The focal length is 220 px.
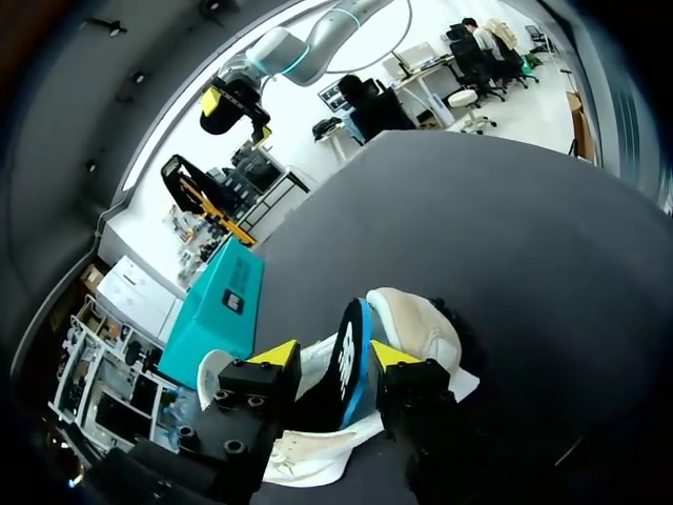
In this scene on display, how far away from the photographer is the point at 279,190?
9.710ft

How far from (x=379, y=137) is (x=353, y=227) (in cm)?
57.3

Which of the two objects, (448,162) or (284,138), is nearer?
(448,162)

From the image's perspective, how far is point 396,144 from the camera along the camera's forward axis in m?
0.612

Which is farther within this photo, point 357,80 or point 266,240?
point 357,80

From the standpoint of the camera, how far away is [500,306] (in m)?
0.166

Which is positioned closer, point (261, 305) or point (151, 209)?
point (261, 305)

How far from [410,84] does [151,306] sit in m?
4.559

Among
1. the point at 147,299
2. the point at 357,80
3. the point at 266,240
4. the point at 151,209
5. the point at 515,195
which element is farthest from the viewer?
the point at 151,209

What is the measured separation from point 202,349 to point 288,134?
2.848 m

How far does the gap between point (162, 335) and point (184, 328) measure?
8.181 ft

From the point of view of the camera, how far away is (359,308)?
122 mm

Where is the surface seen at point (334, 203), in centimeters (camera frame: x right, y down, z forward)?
(0.0, -15.3, 61.1)

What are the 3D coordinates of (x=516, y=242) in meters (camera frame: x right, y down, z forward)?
(0.203, -0.017, 0.186)

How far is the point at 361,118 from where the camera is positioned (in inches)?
60.34

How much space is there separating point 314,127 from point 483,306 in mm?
2946

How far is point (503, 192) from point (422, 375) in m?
0.294

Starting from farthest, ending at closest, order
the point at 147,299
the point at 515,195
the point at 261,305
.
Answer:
the point at 147,299 > the point at 261,305 > the point at 515,195

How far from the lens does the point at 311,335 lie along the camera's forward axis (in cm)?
32.9

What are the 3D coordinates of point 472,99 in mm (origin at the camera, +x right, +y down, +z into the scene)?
(1318, -1517, 1406)

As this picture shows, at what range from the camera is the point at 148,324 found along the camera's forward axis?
205.3 centimetres

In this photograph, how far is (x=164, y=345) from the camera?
2.072m

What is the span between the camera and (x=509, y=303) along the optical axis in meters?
0.160
